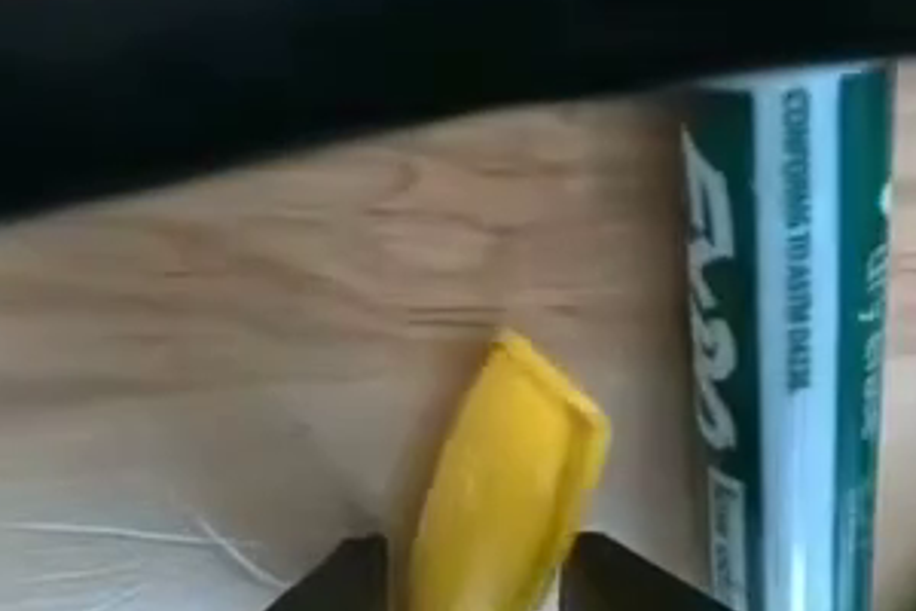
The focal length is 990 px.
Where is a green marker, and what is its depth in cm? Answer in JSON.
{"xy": [780, 313], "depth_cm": 8.9}
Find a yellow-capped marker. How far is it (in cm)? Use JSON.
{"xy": [483, 533], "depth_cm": 10.0}
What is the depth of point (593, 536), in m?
0.105
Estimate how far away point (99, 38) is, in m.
0.074
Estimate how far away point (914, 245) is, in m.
0.106
